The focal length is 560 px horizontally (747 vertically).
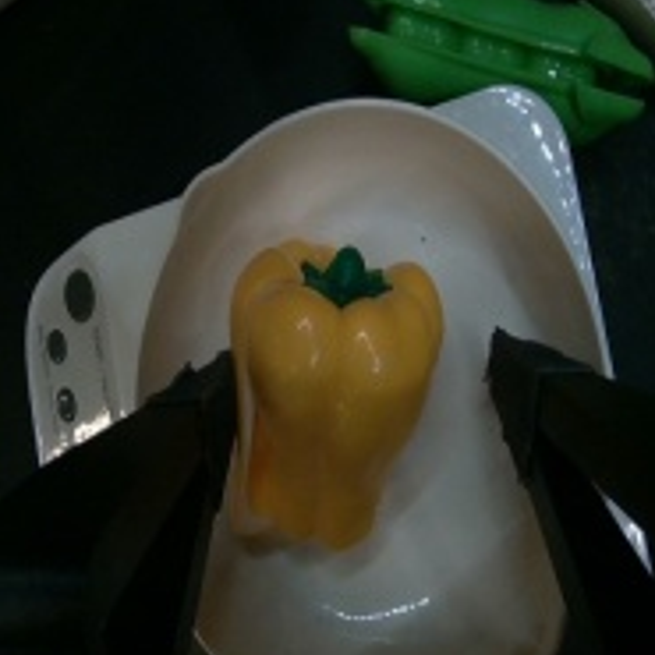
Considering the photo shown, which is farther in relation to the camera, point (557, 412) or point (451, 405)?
point (451, 405)

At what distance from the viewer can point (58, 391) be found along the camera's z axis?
180 mm

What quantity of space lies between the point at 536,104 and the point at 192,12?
12.4cm

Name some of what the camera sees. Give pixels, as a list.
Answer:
- white bowl (504, 189)
- yellow squash (331, 384)

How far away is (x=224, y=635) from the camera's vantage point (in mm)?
139

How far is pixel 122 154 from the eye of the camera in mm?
203

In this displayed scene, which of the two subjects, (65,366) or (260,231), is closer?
(260,231)

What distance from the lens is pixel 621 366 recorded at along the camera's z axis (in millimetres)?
179

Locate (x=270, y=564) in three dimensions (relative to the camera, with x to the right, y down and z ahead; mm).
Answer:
(-15, 48, 153)

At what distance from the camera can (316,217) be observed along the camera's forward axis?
14.8 cm

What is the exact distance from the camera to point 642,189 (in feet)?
0.591

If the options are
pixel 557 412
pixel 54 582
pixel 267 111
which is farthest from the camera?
pixel 267 111

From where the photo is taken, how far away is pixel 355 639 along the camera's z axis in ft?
0.490

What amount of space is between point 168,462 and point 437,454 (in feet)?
0.262

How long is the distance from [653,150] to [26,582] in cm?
19.5

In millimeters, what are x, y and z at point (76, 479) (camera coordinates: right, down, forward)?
(-39, 18, 88)

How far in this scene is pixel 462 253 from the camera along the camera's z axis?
146 millimetres

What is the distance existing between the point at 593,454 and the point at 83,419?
0.147 metres
